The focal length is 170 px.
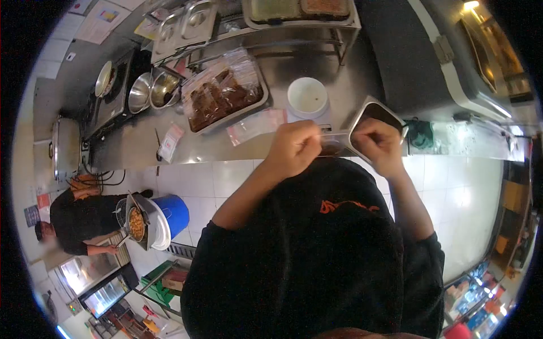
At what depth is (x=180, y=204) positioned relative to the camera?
1.58m

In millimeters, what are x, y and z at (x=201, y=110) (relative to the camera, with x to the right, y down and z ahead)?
(-264, -219, 527)

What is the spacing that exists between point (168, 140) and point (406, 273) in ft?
2.85

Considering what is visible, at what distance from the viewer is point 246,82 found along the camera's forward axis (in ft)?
1.58

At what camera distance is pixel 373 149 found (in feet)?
0.83

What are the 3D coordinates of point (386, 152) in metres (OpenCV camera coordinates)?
(0.183, -0.036, 0.250)

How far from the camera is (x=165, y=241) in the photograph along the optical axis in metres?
1.24

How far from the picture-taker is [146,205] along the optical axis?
116.6 centimetres

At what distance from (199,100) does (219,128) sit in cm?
12.8

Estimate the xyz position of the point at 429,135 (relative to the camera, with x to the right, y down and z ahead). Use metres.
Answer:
(0.510, -0.132, 0.408)

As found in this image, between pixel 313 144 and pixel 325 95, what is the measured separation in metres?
0.26

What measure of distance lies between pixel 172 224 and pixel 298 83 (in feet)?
6.41

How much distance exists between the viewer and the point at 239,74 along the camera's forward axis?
0.48m

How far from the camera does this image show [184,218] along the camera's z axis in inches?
65.85

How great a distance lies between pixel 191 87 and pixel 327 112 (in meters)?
0.48

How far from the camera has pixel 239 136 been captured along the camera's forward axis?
56.3 cm

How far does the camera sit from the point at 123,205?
44.78 inches
